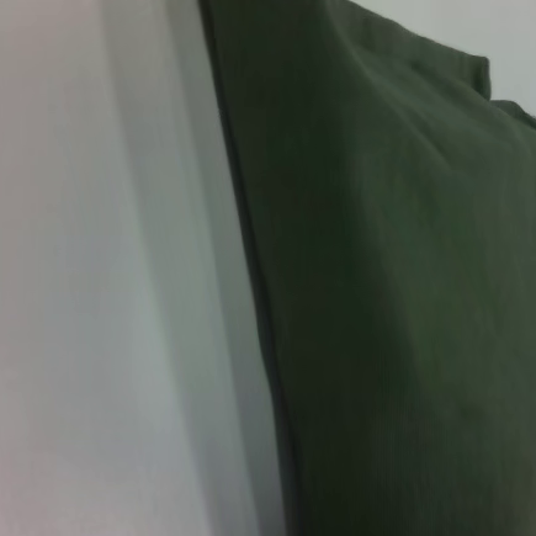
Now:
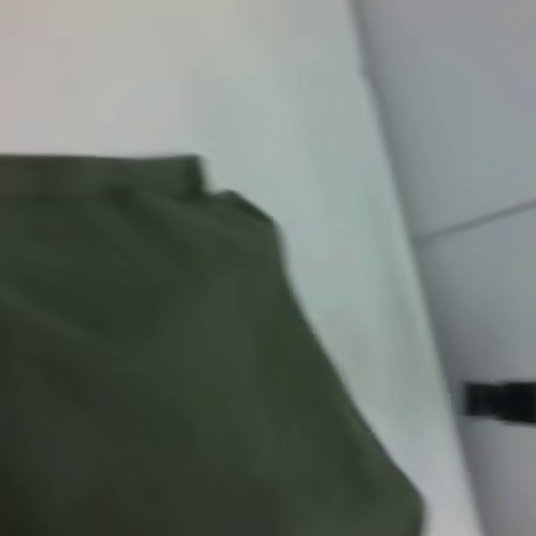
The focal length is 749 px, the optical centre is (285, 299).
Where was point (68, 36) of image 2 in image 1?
out of view
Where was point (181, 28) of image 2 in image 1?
out of view
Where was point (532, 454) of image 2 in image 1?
out of view
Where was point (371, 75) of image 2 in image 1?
out of view
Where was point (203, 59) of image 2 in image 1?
out of view
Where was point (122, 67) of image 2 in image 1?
out of view
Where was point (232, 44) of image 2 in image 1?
out of view
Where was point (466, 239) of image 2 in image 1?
out of view
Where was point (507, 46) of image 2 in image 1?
out of view
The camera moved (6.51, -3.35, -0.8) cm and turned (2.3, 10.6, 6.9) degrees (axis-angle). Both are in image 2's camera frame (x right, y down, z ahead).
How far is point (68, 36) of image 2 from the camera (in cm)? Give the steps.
Match in image 1: out of view, so can't triangulate
Estimated depth: about 34.3 cm
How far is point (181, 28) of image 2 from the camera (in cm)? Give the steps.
Match in image 1: out of view, so can't triangulate
Estimated depth: about 45.4 cm
